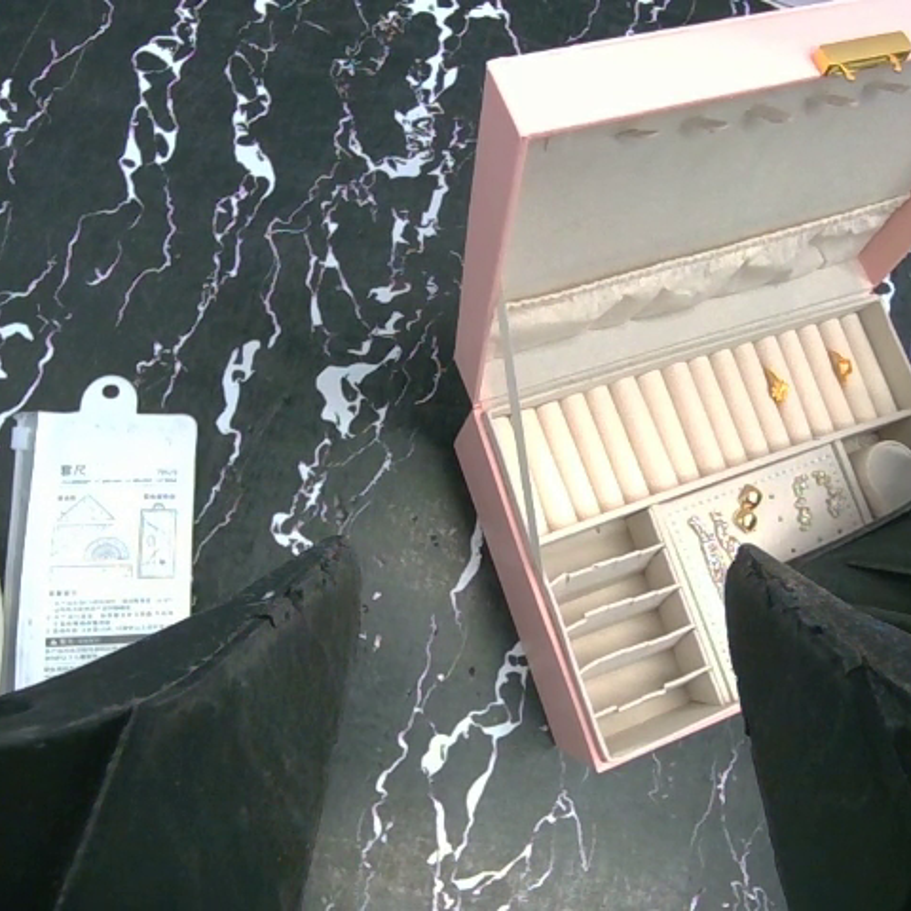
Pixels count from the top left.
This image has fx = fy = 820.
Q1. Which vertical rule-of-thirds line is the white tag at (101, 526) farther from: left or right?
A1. right

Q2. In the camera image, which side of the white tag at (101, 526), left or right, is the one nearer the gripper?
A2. right

